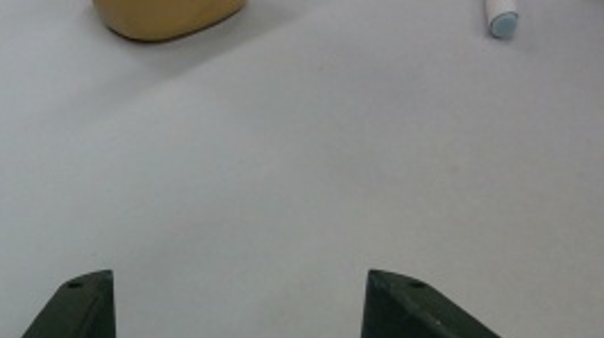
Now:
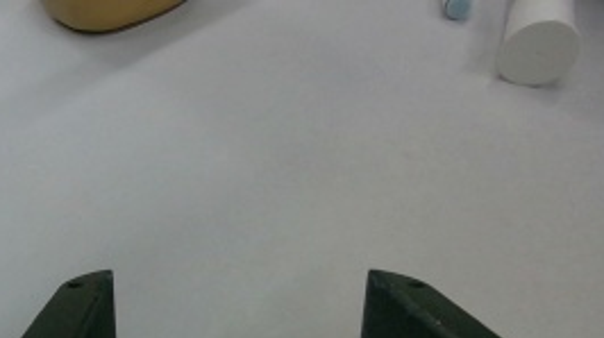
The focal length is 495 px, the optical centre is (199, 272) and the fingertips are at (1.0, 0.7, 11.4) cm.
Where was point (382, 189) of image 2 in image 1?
[427, 201]
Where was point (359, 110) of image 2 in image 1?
[406, 123]
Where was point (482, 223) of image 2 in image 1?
[526, 236]
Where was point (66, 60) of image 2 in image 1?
[119, 67]
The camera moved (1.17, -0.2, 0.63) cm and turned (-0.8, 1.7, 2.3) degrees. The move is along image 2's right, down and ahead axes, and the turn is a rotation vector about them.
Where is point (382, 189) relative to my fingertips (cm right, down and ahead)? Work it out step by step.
Match in image 1: (427, 201)
Lens distortion: small
Without the rotation = (427, 201) rotated by (0.8, -1.7, -2.3) degrees = (407, 186)
Disparity in x = 407 - 382 = 25 px
Pixels from centre = 407 - 199 = 208 px
Depth = (focal length * move right - pixels from centre * move ahead) / disparity = (495 * 1.17 - 208 * 0.63) / 25 = (579.15 - 131.04) / 25 = 448.11 / 25 = 17.9 cm
Right of the camera = (x - centre x) * depth / focal length = (382 - 199) * 17.9 / 495 = 6.6 cm
Down from the camera = (y - centre y) * depth / focal length = (189 - 272) * 17.9 / 495 = -3.0 cm
Offset = (right, down, depth) - fingertips = (6.6, -3.0, 17.9) - (1.0, 0.7, 11.4) = (5.6, -3.7, 6.5) cm
Is that point where the fingertips would close? no
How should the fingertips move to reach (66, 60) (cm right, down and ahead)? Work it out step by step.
Match in image 1: (119, 67)
Lens distortion: small
Without the rotation = (119, 67) rotated by (0.8, -1.7, -2.3) degrees = (95, 61)
Disparity in x = 95 - 66 = 29 px
Pixels from centre = 95 - 199 = -104 px
Depth = (focal length * move right - pixels from centre * move ahead) / disparity = (495 * 1.17 - (-104) * 0.63) / 29 = (579.15 - (-65.52)) / 29 = 644.67 / 29 = 22.2 cm
Right of the camera = (x - centre x) * depth / focal length = (66 - 199) * 22.2 / 495 = -6.0 cm
Down from the camera = (y - centre y) * depth / focal length = (60 - 272) * 22.2 / 495 = -9.5 cm
Offset = (right, down, depth) - fingertips = (-6.0, -9.5, 22.2) - (1.0, 0.7, 11.4) = (-7.0, -10.2, 10.8) cm
Is that point where the fingertips would close? no
